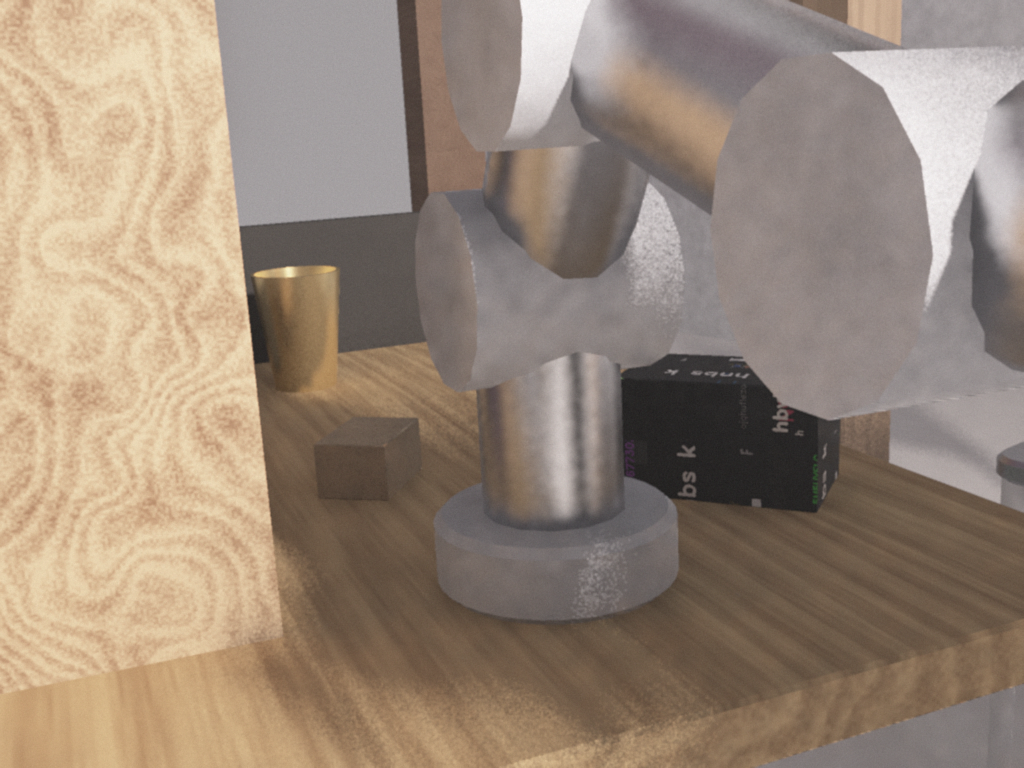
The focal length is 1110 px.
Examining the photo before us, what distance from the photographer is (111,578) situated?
0.449 meters

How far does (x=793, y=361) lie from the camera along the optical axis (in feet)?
0.909

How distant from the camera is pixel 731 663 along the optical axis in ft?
1.428

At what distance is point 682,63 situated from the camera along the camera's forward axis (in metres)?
0.325

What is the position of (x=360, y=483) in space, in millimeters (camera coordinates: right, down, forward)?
(-88, 58, 646)

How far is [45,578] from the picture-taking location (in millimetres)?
439

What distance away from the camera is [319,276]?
0.901 metres

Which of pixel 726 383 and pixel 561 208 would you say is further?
pixel 726 383

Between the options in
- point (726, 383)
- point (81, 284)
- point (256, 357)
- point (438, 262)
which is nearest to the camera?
point (81, 284)

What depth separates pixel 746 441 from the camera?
0.596 m

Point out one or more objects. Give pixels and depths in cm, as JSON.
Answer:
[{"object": "box", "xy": [723, 436], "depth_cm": 60.1}]

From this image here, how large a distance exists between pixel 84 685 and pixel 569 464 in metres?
0.217

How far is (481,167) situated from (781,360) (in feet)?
5.911

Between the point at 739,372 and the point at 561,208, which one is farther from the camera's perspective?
the point at 739,372

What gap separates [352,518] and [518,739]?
252mm

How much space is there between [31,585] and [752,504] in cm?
36.0

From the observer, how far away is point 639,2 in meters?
0.350

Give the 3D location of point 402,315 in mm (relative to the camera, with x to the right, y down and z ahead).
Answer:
(-108, -68, 1096)
